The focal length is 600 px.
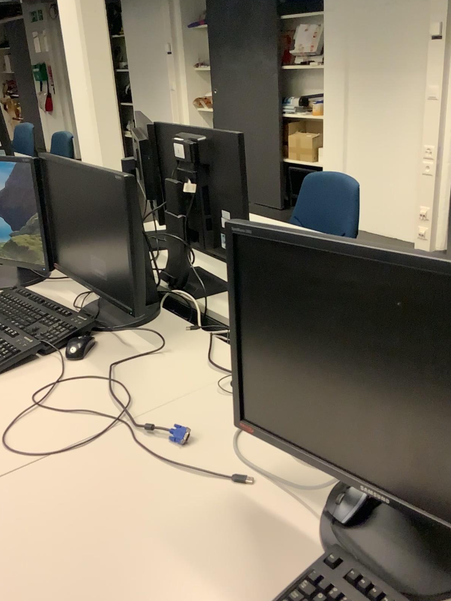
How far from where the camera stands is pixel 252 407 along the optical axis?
3.23 feet

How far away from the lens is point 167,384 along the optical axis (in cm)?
140

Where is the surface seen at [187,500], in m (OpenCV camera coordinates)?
(-0.07, 0.35, 1.04)

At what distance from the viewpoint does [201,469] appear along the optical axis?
111 centimetres

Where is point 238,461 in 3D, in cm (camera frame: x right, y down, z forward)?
(2, 30, 113)

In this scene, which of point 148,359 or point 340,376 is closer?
point 340,376

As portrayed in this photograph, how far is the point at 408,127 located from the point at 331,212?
2.11 m

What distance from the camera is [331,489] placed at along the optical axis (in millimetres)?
1014

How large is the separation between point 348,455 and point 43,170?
1.37 metres

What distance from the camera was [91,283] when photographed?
1.68 meters

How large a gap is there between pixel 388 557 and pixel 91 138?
119 inches

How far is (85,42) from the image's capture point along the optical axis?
3368 mm

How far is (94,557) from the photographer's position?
0.93 m

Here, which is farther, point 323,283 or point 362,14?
point 362,14

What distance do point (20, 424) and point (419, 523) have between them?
2.70 ft

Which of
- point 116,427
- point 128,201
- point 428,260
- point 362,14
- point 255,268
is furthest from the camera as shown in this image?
point 362,14

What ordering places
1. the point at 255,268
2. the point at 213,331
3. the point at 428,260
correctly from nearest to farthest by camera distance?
the point at 428,260 < the point at 255,268 < the point at 213,331

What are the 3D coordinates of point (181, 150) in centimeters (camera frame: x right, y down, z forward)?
(-14, -48, 190)

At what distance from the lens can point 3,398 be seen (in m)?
1.38

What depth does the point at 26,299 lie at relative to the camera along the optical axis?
186cm

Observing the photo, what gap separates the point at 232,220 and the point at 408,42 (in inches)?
148

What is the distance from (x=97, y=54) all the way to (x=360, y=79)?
82.2 inches
